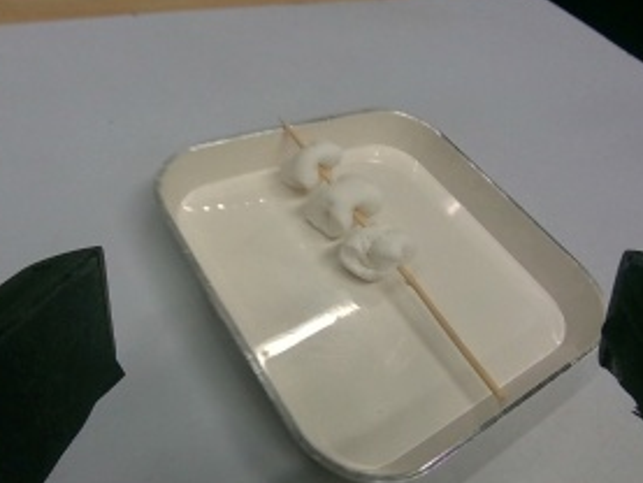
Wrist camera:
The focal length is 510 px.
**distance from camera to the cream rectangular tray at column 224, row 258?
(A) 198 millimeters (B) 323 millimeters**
A

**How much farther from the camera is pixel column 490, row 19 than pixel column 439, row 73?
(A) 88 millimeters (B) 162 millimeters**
A

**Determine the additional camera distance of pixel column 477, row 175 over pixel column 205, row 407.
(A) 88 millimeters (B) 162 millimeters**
A

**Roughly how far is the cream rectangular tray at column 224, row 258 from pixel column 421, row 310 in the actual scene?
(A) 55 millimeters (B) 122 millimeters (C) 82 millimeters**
C

